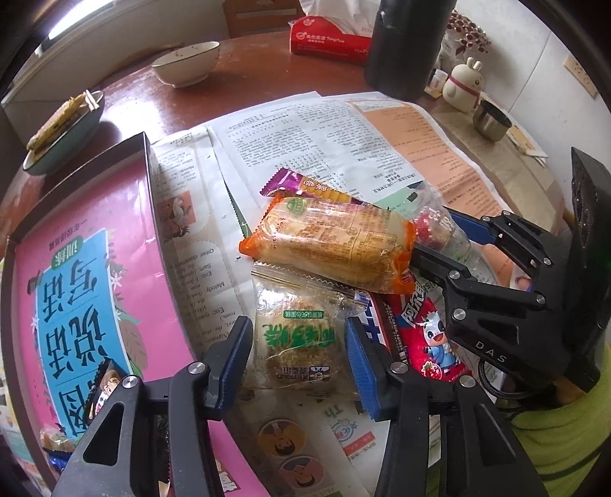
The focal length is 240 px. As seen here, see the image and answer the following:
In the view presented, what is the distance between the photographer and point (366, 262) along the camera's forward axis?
0.387ft

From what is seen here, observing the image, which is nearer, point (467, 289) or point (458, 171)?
point (467, 289)

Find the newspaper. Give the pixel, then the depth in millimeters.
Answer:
[306,145], 201 millimeters

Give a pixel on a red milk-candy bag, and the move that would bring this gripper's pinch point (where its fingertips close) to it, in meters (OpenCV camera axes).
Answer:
(424,337), offset (0.068, 0.006, -0.018)

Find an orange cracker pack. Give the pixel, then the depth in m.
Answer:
(332, 245), 0.123 m

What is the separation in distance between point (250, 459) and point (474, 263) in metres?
0.225

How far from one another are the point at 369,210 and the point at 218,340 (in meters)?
0.118

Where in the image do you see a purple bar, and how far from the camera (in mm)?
[306, 187], 158 mm

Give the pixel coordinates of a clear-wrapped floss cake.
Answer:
(294, 340)

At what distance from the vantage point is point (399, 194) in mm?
184

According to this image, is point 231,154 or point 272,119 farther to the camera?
point 272,119

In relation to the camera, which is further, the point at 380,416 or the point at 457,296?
the point at 457,296

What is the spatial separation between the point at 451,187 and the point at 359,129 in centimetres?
11.4

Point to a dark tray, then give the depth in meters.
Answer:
(147,153), 0.141 meters

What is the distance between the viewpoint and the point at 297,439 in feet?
0.364

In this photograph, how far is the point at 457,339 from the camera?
100 mm

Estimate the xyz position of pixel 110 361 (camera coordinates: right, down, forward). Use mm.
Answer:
(-121, 63, 103)

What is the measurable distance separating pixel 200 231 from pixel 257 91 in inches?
8.83

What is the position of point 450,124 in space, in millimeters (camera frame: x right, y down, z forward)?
(230, -210, 262)

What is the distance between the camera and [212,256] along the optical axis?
15.3cm

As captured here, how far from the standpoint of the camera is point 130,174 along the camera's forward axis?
0.164 metres

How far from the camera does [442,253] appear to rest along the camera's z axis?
0.136 m

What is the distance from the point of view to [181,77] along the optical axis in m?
0.235
